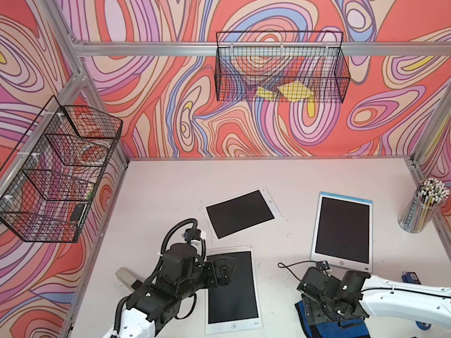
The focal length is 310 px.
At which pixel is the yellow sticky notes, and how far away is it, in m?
(294, 91), 0.930 m
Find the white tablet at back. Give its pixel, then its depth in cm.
(245, 211), 107.3 cm
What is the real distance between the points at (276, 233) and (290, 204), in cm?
12.8
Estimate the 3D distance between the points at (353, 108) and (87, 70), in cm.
90.0
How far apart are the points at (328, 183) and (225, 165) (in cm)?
42.5
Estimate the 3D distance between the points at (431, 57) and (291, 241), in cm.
73.2
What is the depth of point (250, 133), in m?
1.182
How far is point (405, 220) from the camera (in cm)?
100.2
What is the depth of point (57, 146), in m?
0.812
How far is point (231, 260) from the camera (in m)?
0.776
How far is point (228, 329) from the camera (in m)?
0.823
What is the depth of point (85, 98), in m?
1.005
